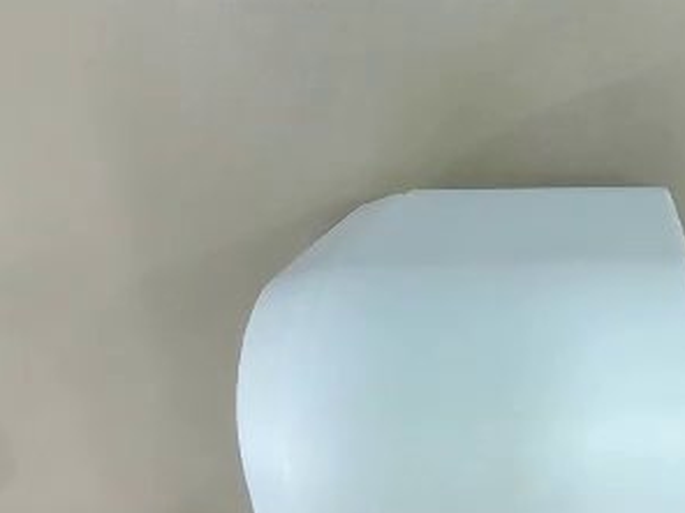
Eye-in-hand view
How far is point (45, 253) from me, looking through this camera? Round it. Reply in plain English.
0.15 meters, roughly.
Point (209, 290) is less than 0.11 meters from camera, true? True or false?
false
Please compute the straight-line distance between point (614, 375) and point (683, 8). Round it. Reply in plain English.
I get 0.10 meters.
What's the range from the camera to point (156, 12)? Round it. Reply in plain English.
Close to 0.14 meters.
